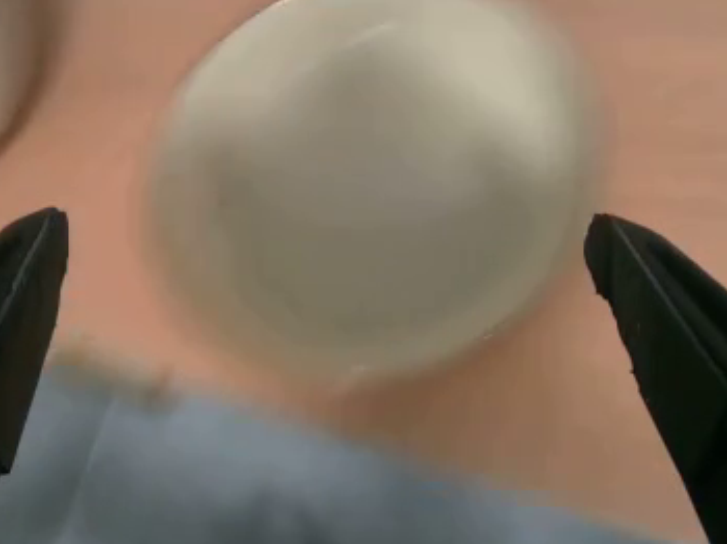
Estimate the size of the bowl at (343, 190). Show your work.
True size ≈ 14.1 cm
Endpoints: (166, 279), (579, 73)
Size in pixels = sqrt((579 - 166)^2 + (279 - 73)^2) = 462 px
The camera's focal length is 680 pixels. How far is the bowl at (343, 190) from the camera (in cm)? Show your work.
Depth = focal length * true size / size in pixels = 680 * 14.1 / 462 = 20.8 cm
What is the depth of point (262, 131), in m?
0.228
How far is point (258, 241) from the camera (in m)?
0.211
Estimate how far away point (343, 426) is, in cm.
18.3
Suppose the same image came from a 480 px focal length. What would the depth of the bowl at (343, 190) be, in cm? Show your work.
Depth = focal length * true size / size in pixels = 480 * 14.1 / 462 = 14.6 cm
